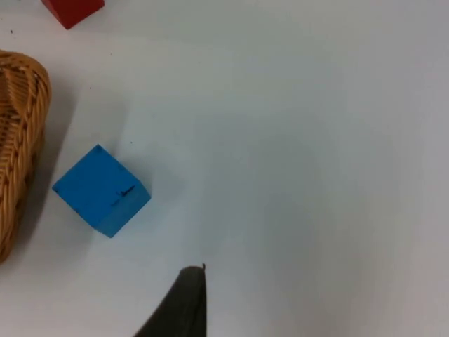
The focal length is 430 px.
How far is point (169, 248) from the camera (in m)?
0.36
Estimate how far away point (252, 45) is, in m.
0.42
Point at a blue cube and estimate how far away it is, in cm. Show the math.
Location: (102, 189)
Edges: (75, 164), (130, 219)
Size in pixels = √((130 − 75)² + (219 − 164)²) = 78 px
True size ≈ 6.4 cm
Distance = focal length × true size ÷ size in pixels = 430 × 6.4 ÷ 78 = 35.3 cm
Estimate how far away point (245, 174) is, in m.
0.38
